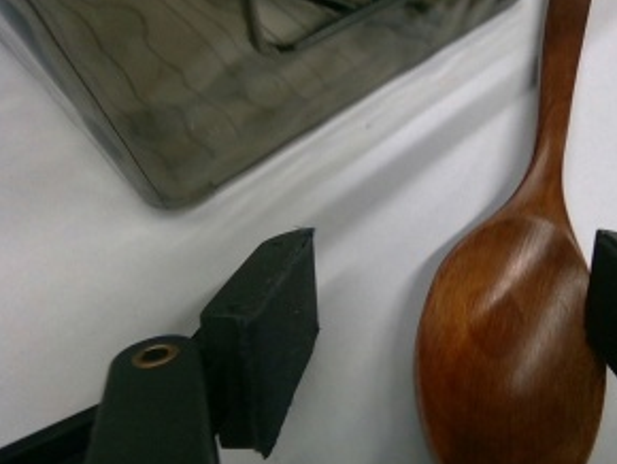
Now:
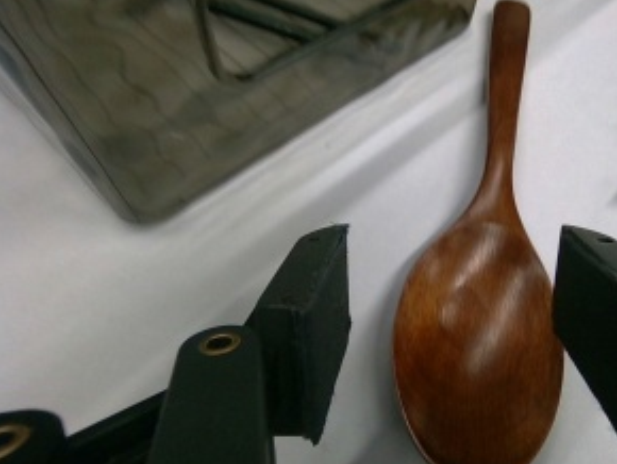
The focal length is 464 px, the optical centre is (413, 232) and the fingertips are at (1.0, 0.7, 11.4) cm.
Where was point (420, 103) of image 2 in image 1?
[468, 81]
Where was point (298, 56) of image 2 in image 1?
[342, 25]
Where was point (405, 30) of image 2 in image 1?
[455, 0]
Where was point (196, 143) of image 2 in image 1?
[228, 122]
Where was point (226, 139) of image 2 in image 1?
[260, 117]
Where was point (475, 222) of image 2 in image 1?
[517, 215]
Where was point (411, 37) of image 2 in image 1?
[461, 8]
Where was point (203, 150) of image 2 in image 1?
[234, 129]
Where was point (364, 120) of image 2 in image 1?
[409, 98]
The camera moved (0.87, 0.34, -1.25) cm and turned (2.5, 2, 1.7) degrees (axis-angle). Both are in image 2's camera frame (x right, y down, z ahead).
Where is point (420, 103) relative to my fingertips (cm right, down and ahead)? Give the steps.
Same point in image 1: (468, 81)
Lens distortion: small
Without the rotation = (468, 81) rotated by (-2.5, -2, -1.7) degrees = (447, 102)
Shift in x = 447 − 420 = 27 px
Pixels from centre = 447 − 413 = 34 px
Depth = (focal length × move right − pixels from centre × move ahead) ÷ shift = (464 × 0.87 − 34 × (-1.25)) ÷ 27 = (403.68 − (-42.5)) ÷ 27 = 446.18 ÷ 27 = 16.5 cm
Right of the camera = (x − centre x) × depth ÷ focal length = (420 − 413) × 16.5 ÷ 464 = 0.2 cm
Down from the camera = (y − centre y) × depth ÷ focal length = (103 − 232) × 16.5 ÷ 464 = -4.6 cm
From the fingertips = (right, down, depth) − fingertips = (0.2, -4.6, 16.5) − (1.0, 0.7, 11.4) = (-0.8, -5.3, 5.1) cm
Between the fingers? no
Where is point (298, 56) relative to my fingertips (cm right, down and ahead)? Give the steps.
Same point in image 1: (342, 25)
Lens distortion: small
Without the rotation = (342, 25) rotated by (-2.5, -2, -1.7) degrees = (321, 50)
Shift in x = 321 − 298 = 23 px
Pixels from centre = 321 − 413 = -92 px
Depth = (focal length × move right − pixels from centre × move ahead) ÷ shift = (464 × 0.87 − (-92) × (-1.25)) ÷ 23 = (403.68 − 115) ÷ 23 = 288.68 ÷ 23 = 12.6 cm
Right of the camera = (x − centre x) × depth ÷ focal length = (298 − 413) × 12.6 ÷ 464 = -3.1 cm
Down from the camera = (y − centre y) × depth ÷ focal length = (56 − 232) × 12.6 ÷ 464 = -4.8 cm
From the fingertips = (right, down, depth) − fingertips = (-3.1, -4.8, 12.6) − (1.0, 0.7, 11.4) = (-4.1, -5.5, 1.2) cm
Between the fingers? no
